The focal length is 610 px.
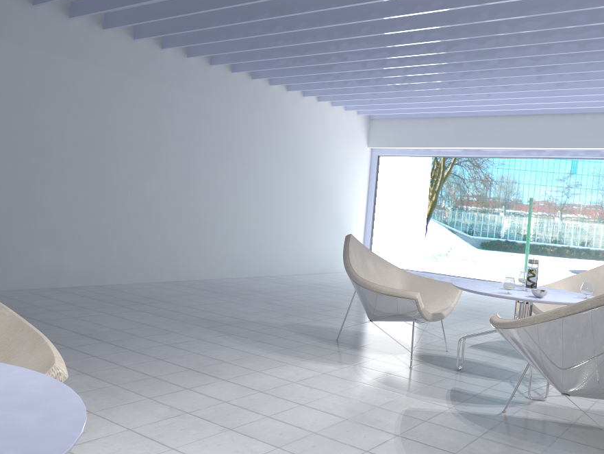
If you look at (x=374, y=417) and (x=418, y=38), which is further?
(x=418, y=38)

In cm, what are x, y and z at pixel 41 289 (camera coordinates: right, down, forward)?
(-234, 56, 550)

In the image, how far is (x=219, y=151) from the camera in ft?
23.6

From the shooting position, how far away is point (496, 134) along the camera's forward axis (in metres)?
8.50

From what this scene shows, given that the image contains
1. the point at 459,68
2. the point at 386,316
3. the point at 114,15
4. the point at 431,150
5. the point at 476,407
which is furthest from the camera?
the point at 431,150

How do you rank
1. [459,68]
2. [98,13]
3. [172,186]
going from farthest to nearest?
[172,186] > [459,68] > [98,13]

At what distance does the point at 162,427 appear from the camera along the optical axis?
2.38 meters

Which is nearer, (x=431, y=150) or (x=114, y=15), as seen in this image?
(x=114, y=15)

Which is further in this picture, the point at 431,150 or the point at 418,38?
the point at 431,150

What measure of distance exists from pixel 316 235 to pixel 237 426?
21.2 feet

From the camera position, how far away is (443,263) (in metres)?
10.8

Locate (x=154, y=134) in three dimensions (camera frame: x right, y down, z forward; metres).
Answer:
(-1.55, -0.97, 6.41)

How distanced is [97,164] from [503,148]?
5476 mm

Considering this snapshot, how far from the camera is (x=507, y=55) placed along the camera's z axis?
5590mm

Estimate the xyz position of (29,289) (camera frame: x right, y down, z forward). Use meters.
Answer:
(-2.41, 0.55, 5.41)

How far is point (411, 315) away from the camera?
3692 millimetres

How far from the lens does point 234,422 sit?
250 centimetres

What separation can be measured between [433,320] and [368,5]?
2610mm

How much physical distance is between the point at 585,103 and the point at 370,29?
3638 mm

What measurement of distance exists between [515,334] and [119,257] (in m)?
4.56

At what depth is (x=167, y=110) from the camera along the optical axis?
6.52 metres

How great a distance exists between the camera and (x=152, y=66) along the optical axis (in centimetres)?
633

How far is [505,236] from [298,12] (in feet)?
21.7
